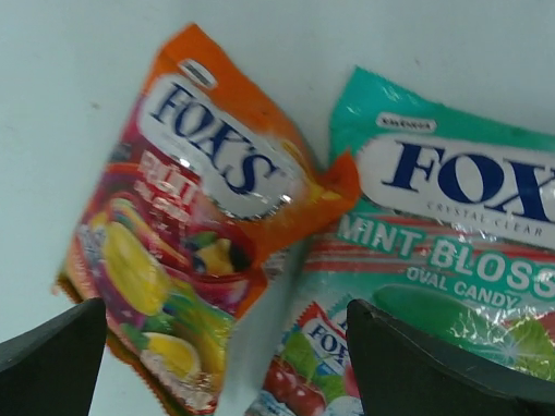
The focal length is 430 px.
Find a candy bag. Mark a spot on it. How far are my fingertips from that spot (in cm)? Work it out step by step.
Where the fingertips would meet: at (225, 311), depth ≈ 14.9 cm
Candy bag: at (209, 186), depth ≈ 17.2 cm
Forward = object depth - fingertip depth = 17.2 - 14.9 = 2.3 cm
Right of the fingertips ≈ -0.6 cm
Down from the fingertips ≈ -4.8 cm
Distance = √(forward² + right² + down²) = √(2.3² + (-0.6)² + (-4.8)²) = 5.4 cm
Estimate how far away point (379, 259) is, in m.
0.16
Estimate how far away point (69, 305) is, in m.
0.26
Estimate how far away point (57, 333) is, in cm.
11.0
